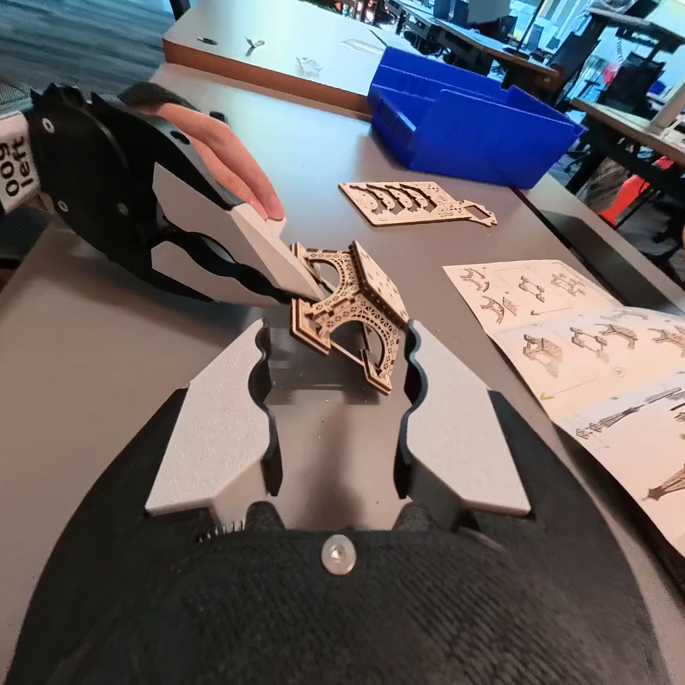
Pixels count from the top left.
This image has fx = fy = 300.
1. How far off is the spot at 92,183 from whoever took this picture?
15.2 cm, roughly.
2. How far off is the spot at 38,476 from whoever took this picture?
13.1 cm, roughly.
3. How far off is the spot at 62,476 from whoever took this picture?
13.3 cm, roughly.
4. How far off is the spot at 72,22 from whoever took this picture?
260.6 cm, roughly.
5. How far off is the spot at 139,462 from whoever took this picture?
6.7 cm, roughly.
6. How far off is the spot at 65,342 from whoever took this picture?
17.0 cm, roughly.
